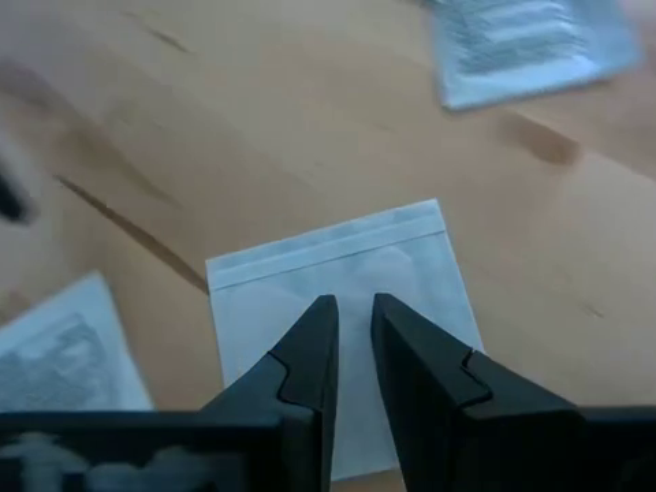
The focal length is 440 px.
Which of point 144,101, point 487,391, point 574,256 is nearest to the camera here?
point 487,391

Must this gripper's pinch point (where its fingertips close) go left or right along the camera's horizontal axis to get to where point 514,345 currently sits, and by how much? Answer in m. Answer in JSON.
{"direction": "right", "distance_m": 0.030}

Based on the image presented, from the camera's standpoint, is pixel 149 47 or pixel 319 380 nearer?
pixel 319 380

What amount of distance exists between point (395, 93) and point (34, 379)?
0.366 feet

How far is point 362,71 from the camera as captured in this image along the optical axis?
114mm

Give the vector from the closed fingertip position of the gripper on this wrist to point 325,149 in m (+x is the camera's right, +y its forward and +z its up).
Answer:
(-0.010, 0.001, 0.042)

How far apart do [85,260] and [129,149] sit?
0.031 meters

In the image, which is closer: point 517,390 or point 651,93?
point 517,390

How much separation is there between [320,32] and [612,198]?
0.270 ft

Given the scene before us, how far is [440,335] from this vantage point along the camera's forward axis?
0.274 feet

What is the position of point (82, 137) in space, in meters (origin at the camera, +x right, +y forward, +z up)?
(-0.067, 0.121, 0.030)

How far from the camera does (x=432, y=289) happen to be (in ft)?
0.323

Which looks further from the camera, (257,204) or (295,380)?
(257,204)

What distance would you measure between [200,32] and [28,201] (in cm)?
6.6

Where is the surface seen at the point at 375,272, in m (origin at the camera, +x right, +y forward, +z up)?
(0.011, 0.101, -0.006)

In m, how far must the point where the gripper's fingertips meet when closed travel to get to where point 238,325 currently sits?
0.031

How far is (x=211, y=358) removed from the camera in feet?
0.332

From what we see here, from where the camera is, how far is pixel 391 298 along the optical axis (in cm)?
10.1

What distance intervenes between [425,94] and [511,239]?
4.1 cm

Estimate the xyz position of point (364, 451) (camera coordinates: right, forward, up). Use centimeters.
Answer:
(0.7, 9.3, -4.3)

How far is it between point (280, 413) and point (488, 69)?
0.094 meters

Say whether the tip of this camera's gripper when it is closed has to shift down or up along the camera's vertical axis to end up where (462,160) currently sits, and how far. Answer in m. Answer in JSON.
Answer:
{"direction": "up", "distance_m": 0.038}

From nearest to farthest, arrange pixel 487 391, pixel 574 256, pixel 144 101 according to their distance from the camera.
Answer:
pixel 487 391
pixel 574 256
pixel 144 101

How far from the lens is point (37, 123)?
0.407 feet

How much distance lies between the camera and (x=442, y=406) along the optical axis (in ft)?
0.216

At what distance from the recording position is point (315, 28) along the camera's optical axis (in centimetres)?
11.9

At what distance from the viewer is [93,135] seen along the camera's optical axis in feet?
0.396
